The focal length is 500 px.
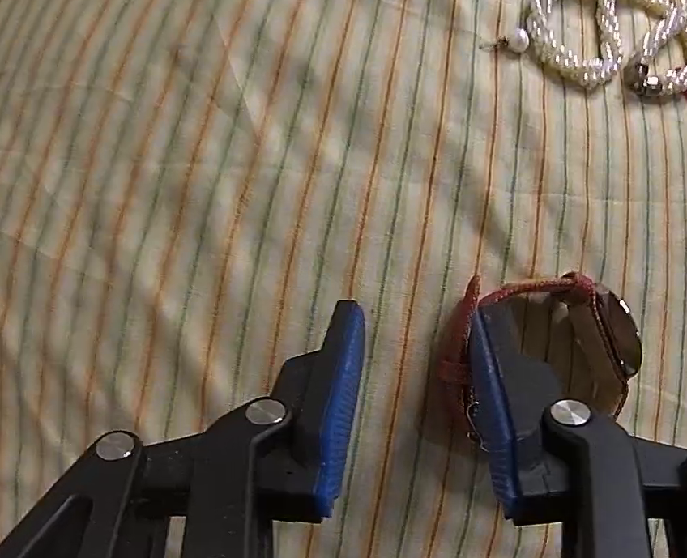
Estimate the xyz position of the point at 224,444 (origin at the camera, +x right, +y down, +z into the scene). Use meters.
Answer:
(-0.019, 0.026, 0.074)

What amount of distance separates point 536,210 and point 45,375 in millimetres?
167

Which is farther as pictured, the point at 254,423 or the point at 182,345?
the point at 182,345

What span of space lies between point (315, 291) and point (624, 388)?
0.313 ft

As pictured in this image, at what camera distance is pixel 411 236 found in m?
0.150

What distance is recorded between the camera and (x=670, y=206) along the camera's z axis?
0.512ft

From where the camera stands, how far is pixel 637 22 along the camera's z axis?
0.550 feet

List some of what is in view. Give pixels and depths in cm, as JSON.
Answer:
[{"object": "watch", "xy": [562, 352], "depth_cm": 14.9}]

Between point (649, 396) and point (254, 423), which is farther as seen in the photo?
point (649, 396)

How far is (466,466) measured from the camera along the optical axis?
143 mm

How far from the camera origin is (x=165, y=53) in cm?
15.1

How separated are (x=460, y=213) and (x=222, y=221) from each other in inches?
2.88

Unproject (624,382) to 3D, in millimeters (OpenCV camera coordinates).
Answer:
(80, 33, 128)

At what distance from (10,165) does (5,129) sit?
1.5 centimetres

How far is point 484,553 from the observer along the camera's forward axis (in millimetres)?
139

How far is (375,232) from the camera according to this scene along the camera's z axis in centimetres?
14.9

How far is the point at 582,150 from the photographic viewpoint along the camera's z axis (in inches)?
6.14

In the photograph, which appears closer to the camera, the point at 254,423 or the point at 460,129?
the point at 254,423
